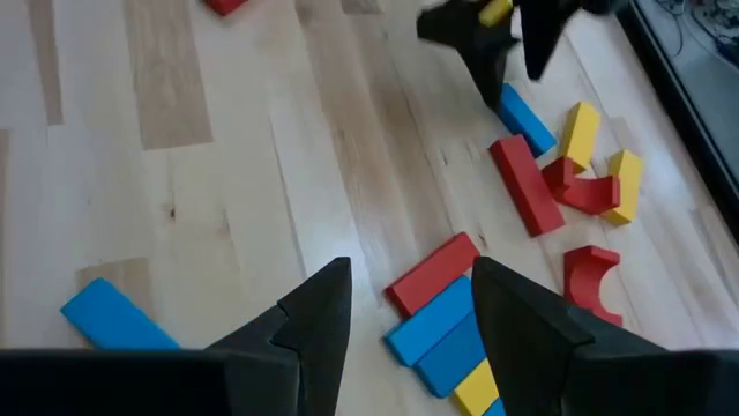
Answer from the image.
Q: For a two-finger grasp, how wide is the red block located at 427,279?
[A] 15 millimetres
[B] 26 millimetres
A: B
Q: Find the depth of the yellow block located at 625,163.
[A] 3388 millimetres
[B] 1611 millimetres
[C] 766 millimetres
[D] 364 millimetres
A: D
